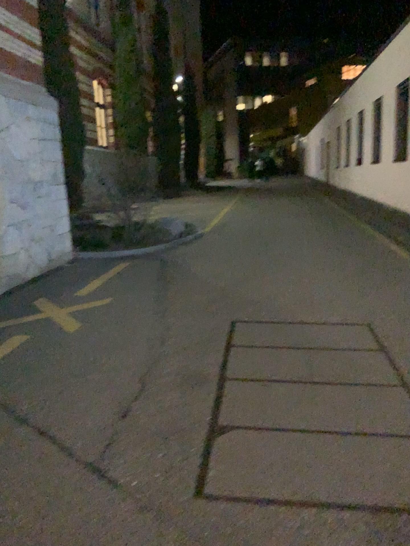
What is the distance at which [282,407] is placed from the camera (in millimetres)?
2652

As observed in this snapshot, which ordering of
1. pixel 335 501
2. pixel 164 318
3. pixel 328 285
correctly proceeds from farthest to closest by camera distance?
1. pixel 328 285
2. pixel 164 318
3. pixel 335 501

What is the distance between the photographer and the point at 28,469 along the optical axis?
215cm

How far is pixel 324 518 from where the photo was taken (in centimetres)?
181

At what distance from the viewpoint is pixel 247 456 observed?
2.21 meters

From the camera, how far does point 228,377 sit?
3.01 metres

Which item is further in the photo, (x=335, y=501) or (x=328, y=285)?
(x=328, y=285)

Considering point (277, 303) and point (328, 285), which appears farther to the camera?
point (328, 285)

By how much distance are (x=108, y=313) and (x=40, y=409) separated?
1711mm

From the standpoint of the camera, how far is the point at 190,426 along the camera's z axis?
2475 millimetres

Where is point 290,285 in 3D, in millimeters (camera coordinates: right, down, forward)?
(930, 203, 4906)

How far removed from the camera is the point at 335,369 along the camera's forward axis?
10.0 feet

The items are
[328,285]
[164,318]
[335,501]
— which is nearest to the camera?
[335,501]

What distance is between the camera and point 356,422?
2467mm

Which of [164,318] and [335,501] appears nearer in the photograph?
[335,501]

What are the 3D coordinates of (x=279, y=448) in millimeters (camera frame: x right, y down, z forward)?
(379, 907, 2281)

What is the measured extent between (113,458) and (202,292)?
276 cm

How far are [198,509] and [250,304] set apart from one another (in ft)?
8.67

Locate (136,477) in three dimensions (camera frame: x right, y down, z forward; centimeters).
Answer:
(-31, 96, 208)

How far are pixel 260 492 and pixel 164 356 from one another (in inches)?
60.6

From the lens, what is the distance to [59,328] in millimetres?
3992

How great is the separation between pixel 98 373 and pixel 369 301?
2676 millimetres

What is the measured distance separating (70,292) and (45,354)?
1593 millimetres
